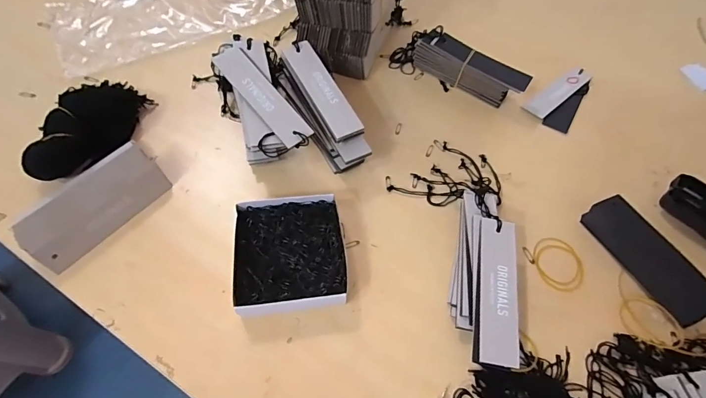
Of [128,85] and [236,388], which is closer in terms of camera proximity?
[236,388]

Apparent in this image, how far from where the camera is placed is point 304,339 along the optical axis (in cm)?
32.5

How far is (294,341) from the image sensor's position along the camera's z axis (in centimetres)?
32.4

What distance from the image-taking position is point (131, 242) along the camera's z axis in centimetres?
36.6

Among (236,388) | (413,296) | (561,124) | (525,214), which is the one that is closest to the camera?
(236,388)

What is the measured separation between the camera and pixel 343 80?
1.625ft

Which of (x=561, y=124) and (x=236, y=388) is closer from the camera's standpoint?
(x=236, y=388)

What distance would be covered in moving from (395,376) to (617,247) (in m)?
0.26

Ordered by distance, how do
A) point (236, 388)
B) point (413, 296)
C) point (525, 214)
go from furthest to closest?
point (525, 214) → point (413, 296) → point (236, 388)

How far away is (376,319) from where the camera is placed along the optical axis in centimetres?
33.6

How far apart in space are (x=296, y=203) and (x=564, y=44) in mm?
484

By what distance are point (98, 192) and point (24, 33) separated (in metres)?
0.38

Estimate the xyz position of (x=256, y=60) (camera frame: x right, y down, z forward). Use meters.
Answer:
(-0.100, -0.142, 0.391)

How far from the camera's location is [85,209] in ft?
1.15

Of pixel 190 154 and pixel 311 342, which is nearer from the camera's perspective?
pixel 311 342

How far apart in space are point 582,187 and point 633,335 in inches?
6.39

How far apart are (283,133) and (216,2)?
1.097 feet

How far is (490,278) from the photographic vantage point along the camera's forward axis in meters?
0.33

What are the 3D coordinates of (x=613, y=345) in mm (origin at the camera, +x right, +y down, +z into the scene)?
(230, 130, 328)

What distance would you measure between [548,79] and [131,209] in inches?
20.82

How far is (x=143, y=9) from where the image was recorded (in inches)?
21.21

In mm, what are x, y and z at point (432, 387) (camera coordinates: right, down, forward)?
(65, 154, 305)

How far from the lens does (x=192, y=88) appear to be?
47.5 cm
